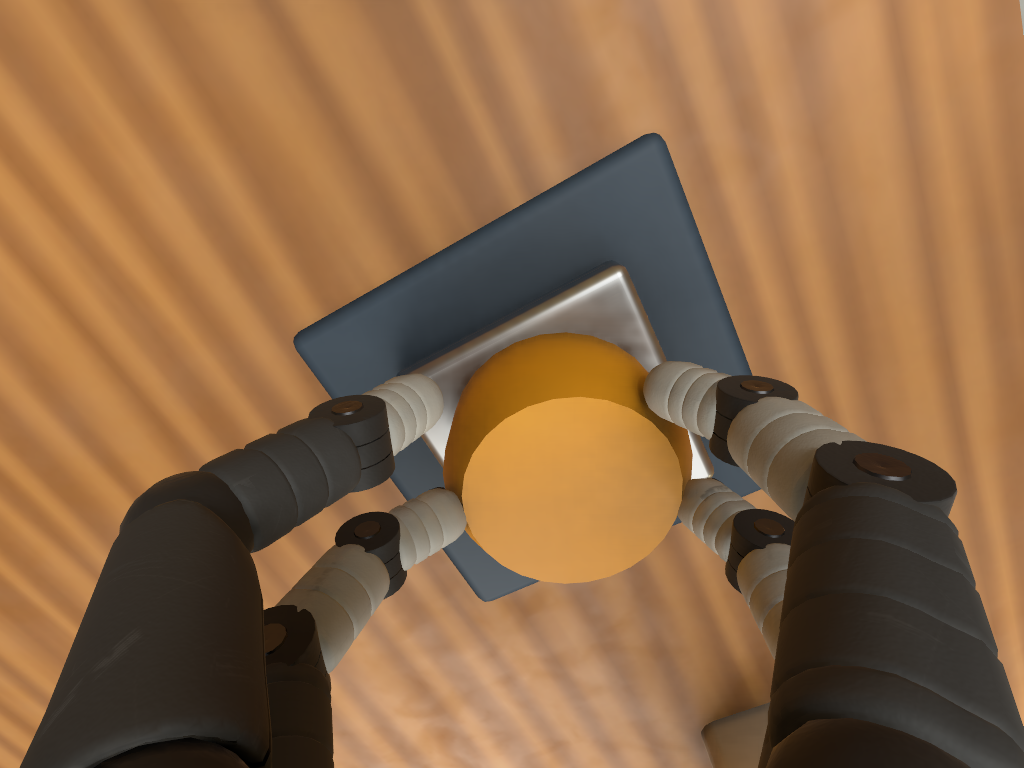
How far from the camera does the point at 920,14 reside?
141 millimetres

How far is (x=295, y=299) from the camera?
0.172m

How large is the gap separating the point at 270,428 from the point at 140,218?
3.34 inches

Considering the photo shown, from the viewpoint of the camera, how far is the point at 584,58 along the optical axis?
145 mm

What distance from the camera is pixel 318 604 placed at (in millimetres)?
100

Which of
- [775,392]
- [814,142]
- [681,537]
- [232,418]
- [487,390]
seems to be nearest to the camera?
[775,392]

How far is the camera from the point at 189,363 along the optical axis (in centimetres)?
18.0

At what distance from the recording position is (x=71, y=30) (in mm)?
142

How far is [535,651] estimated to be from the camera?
236 millimetres

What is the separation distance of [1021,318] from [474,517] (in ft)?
0.695

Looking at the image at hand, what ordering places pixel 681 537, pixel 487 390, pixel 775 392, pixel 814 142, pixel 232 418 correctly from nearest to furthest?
pixel 775 392, pixel 487 390, pixel 814 142, pixel 232 418, pixel 681 537

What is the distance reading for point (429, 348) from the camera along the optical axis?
0.576 ft

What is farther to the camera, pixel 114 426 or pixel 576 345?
pixel 114 426

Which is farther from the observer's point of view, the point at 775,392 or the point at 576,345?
the point at 576,345

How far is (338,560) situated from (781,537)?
0.105m

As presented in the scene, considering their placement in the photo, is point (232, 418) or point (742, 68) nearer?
point (742, 68)

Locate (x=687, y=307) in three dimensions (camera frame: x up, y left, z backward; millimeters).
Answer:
(27, -63, -170)

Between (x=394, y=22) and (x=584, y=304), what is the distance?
3.99 inches

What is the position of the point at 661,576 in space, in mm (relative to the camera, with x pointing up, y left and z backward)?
(-89, -69, -219)

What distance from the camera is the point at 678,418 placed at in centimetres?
11.6

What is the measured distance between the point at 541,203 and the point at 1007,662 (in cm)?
32.5

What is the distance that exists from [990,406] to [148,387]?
13.01 inches

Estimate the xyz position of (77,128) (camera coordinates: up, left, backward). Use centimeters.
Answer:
(8.1, 13.8, -15.1)
